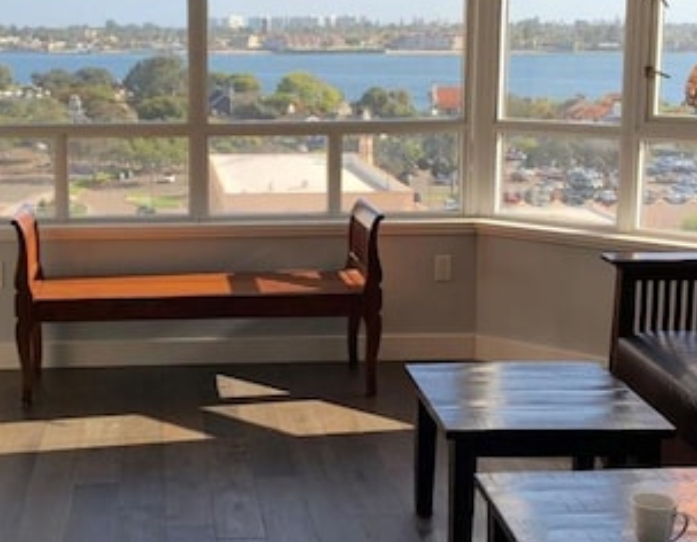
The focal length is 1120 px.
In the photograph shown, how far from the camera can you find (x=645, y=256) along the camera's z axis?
3920 millimetres

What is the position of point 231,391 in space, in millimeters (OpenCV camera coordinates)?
(-483, 494, 4603)

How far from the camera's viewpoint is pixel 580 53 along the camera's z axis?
4.76 meters

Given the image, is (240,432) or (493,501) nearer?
(493,501)

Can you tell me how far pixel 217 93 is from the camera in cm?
489

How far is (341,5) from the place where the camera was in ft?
16.1

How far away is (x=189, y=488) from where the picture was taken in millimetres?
3626

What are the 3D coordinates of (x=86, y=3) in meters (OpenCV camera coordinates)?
(-1.13, -1.16, 4.69)

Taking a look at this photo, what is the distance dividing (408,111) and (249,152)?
0.73 meters

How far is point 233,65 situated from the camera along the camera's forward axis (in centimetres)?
487

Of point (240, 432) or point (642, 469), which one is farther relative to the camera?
point (240, 432)

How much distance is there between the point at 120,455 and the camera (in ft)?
12.7

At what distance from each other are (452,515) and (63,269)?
2424 millimetres

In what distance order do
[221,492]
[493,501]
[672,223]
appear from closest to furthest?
[493,501] < [221,492] < [672,223]

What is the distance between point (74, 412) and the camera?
169 inches

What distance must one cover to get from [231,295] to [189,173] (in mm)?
752

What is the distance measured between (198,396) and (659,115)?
215 centimetres

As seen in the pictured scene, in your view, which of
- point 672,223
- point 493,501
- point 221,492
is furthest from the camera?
point 672,223

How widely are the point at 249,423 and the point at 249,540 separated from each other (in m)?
0.99

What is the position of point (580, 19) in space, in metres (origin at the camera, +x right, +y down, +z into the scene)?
(0.95, -1.05, 4.74)

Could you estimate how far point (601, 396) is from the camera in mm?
3209

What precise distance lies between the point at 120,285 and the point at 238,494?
4.24ft

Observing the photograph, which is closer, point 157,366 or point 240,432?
point 240,432
